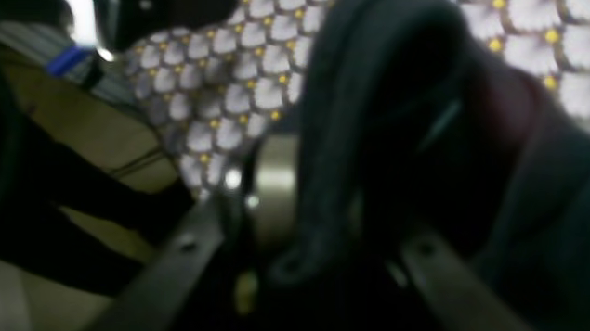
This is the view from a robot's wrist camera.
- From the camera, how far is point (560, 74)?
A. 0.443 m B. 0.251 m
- B.
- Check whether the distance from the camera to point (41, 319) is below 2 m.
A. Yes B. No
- A.
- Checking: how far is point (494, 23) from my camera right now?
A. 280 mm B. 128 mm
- A.
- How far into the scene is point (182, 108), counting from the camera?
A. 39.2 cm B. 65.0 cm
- A.
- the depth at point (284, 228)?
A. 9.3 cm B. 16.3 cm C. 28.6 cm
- A.
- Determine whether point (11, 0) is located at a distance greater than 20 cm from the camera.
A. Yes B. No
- A.
